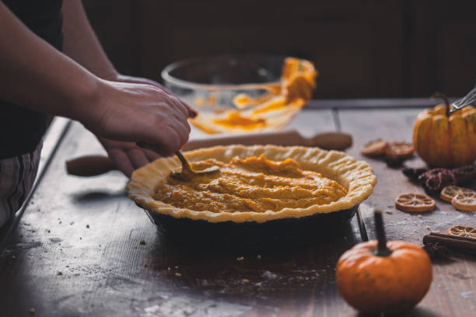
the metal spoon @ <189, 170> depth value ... 100.4 centimetres
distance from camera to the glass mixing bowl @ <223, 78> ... 151.5 centimetres
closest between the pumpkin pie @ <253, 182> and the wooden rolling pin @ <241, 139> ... the pumpkin pie
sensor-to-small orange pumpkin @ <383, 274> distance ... 78.1 centimetres
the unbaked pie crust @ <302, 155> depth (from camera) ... 110.1 centimetres
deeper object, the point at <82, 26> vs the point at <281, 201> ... the point at <82, 26>
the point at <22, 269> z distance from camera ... 90.2 centimetres
